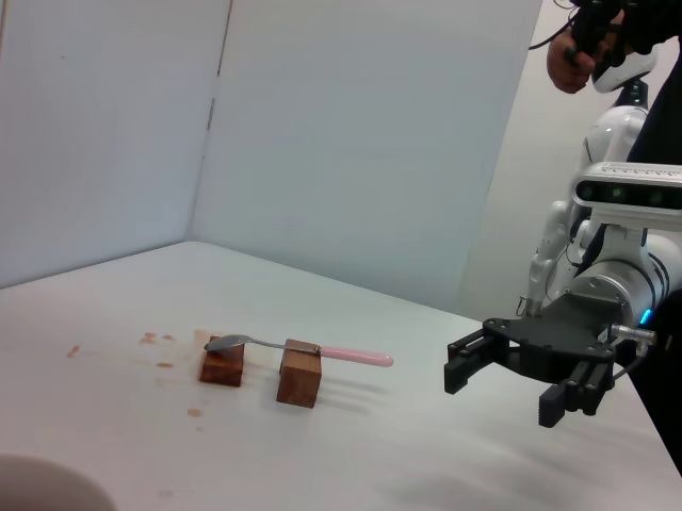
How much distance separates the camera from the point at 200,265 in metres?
0.816

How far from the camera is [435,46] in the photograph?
2.789 feet

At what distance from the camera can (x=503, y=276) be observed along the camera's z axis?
2.532m

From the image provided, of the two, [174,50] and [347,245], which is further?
[347,245]

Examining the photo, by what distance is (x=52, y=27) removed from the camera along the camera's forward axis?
55.8cm

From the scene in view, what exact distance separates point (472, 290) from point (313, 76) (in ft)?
5.951

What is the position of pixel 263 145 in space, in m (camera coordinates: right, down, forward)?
(-0.098, -0.158, 0.909)

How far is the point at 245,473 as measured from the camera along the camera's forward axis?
0.390 meters

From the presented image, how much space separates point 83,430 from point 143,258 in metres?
0.415

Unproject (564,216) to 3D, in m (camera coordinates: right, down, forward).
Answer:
(0.766, -0.138, 2.173)

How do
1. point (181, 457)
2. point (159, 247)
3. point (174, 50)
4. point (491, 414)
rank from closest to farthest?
point (181, 457) → point (491, 414) → point (174, 50) → point (159, 247)

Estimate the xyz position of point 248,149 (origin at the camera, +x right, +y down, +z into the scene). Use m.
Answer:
(-0.120, -0.153, 0.913)

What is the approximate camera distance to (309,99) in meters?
0.887

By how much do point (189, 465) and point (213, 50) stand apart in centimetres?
62.4

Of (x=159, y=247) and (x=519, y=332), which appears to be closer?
(x=519, y=332)

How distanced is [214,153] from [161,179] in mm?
120

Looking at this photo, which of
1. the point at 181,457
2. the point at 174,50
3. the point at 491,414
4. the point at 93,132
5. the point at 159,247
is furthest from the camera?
the point at 159,247

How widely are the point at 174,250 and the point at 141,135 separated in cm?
17.5

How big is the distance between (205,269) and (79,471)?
461mm

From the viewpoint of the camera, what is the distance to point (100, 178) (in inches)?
27.24

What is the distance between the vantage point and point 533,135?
2.438 metres

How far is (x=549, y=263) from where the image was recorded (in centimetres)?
222.6

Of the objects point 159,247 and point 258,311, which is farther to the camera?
point 159,247
